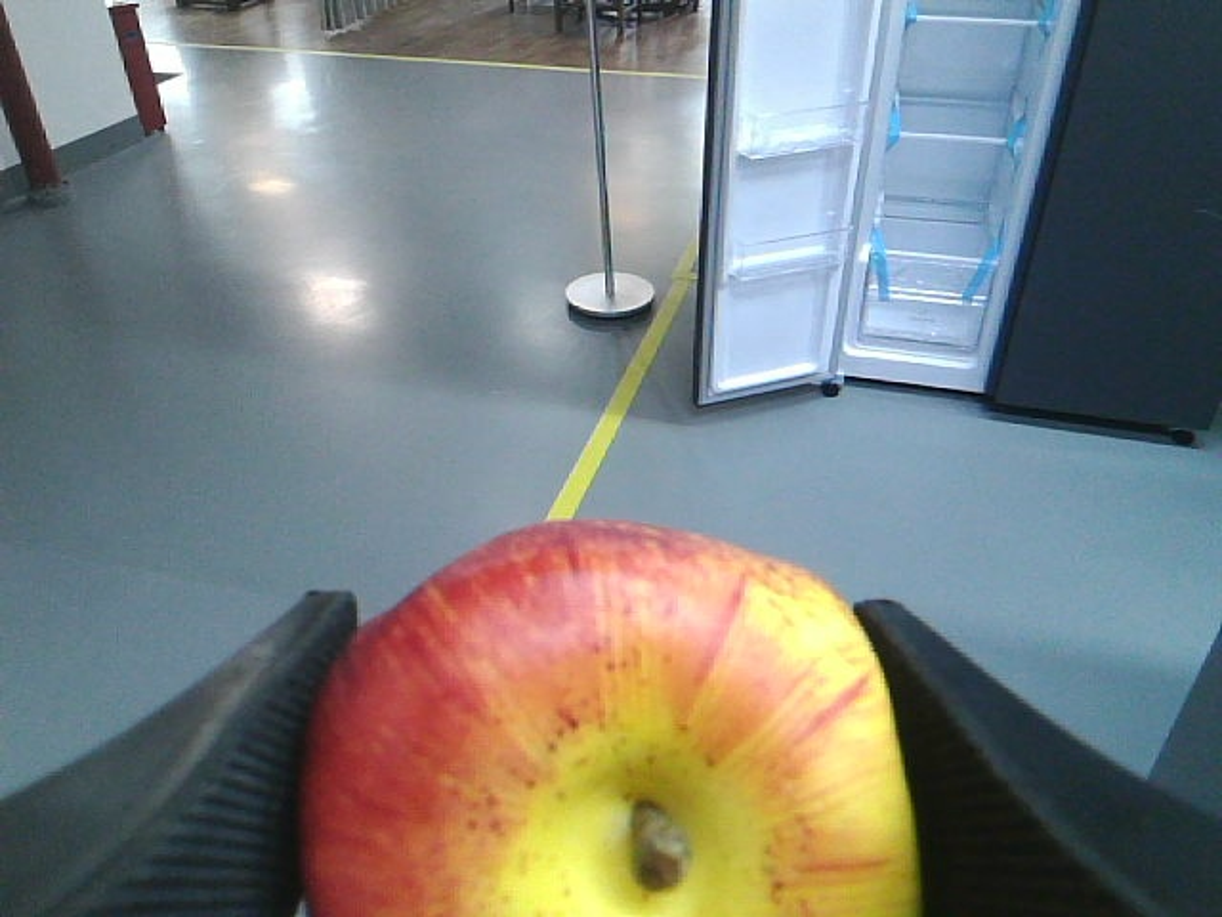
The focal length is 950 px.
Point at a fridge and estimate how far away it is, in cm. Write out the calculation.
Pixel: (875, 128)
Opposite edges: (703, 202), (1032, 202)
Size in the image = 1032 − 703 = 329 px
Real size ≈ 73.4 cm
Distance = focal length × real size / size in the image = 950 × 73.4 / 329 = 211.9 cm
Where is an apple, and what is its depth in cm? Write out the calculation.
Pixel: (613, 717)
Opposite edges: (312, 719), (892, 719)
Size in the image = 892 − 312 = 580 px
Real size ≈ 6.3 cm
Distance = focal length × real size / size in the image = 950 × 6.3 / 580 = 10.3 cm
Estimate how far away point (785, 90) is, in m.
1.91
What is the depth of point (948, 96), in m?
2.42
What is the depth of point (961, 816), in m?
0.09
